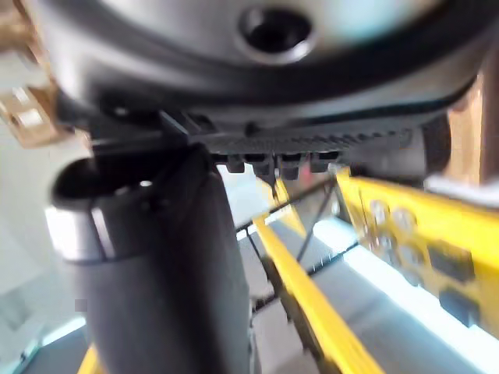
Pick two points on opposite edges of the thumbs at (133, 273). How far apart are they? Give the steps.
Real span ≈ 4.5 cm
Opposite edges: (74, 286), (238, 250)
Apparent span = √((238 - 74)² + (286 - 250)²) = 168 px
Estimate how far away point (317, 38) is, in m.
0.045
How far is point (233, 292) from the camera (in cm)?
7.7
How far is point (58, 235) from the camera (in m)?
0.046
